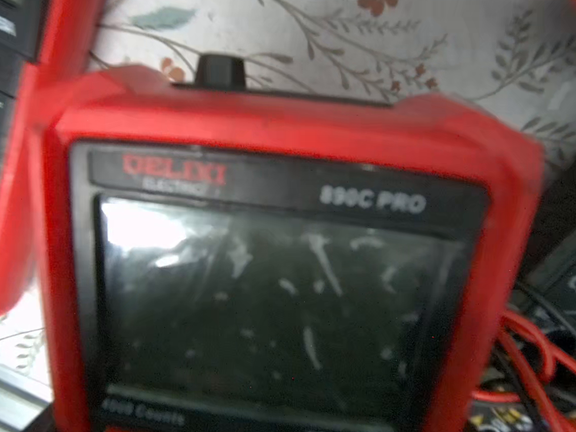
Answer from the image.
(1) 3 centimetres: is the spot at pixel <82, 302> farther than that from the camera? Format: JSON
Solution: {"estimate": true}
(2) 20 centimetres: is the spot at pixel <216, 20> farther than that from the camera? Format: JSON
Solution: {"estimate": false}
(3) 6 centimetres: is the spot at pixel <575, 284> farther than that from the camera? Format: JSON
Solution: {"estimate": true}
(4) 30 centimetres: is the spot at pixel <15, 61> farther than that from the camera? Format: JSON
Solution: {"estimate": false}
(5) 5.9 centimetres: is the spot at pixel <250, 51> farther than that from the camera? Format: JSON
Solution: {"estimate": true}
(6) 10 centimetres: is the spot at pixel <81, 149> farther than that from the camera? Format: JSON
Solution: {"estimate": false}
